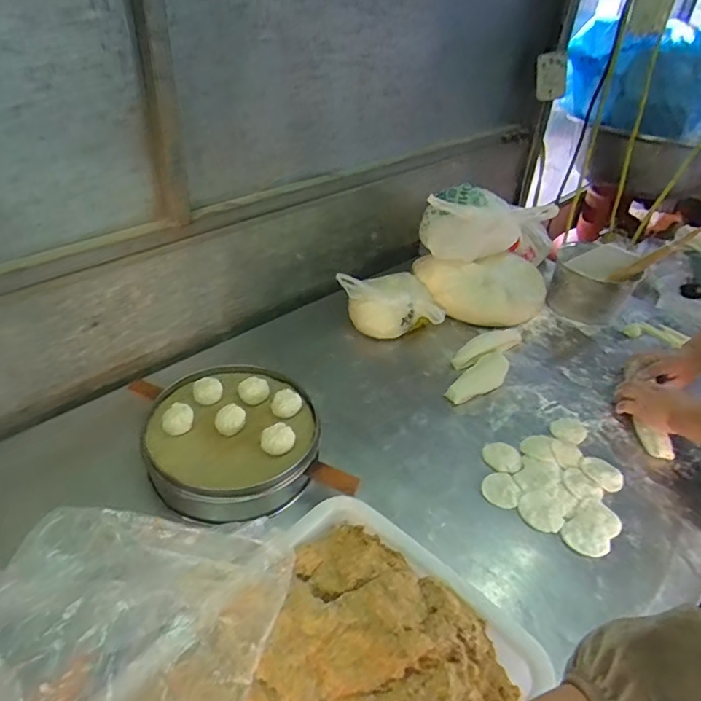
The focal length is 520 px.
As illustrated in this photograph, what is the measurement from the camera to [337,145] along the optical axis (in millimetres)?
1032

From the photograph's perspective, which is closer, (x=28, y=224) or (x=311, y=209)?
(x=28, y=224)

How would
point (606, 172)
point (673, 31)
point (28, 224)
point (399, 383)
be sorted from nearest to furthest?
1. point (28, 224)
2. point (399, 383)
3. point (673, 31)
4. point (606, 172)

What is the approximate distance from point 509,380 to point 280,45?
2.252 ft

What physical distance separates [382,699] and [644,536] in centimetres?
47.3

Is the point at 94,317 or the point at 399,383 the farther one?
the point at 399,383

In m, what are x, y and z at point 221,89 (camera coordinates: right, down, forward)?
(-0.200, -0.403, 0.809)

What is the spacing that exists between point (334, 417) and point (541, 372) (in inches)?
16.44

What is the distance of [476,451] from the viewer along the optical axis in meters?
0.820

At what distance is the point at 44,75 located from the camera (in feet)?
2.119

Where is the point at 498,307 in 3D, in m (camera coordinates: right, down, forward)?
(0.301, -0.088, 1.069)

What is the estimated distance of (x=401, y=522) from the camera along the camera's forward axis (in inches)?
27.49

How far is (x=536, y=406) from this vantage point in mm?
920

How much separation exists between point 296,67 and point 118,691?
0.891m

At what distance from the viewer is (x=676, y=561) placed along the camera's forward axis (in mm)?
700

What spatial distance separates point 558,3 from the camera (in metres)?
1.192

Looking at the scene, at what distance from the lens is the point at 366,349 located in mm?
1017

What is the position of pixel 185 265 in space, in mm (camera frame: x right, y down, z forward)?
(-282, -145, 896)

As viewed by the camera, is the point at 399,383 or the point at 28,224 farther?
the point at 399,383

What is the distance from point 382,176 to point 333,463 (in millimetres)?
701

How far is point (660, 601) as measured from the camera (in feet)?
2.166

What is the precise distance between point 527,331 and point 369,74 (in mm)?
598

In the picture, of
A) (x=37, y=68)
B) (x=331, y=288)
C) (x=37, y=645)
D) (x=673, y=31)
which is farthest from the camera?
(x=673, y=31)
